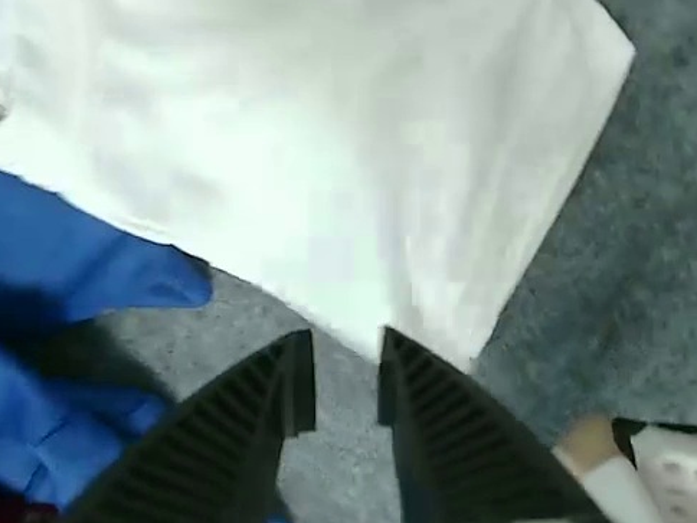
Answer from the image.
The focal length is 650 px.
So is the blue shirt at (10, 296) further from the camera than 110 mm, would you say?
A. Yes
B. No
A.
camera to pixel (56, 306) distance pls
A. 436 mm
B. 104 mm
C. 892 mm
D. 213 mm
D.
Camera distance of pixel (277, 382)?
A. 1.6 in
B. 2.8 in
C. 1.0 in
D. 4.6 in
D.
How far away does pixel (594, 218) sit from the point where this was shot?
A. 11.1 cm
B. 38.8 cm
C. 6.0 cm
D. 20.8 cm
D.
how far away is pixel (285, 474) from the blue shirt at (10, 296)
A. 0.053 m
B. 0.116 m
B.
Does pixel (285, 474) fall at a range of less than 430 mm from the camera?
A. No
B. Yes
B.
